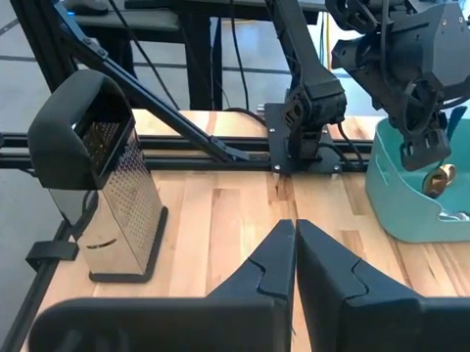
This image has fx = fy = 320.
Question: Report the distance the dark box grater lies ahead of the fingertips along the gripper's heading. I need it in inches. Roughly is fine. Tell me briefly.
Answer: Approx. 7 inches.

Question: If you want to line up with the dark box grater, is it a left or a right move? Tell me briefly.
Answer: Left, that's it.

